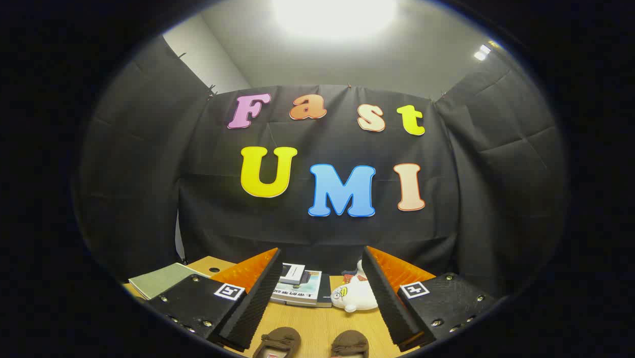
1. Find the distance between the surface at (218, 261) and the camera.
I'd say 72.6 cm.
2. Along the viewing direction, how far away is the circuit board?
I don't see any circuit board in this image.
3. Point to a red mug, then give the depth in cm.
I don't see the red mug anywhere in the frame.
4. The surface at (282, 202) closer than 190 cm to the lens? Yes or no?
yes
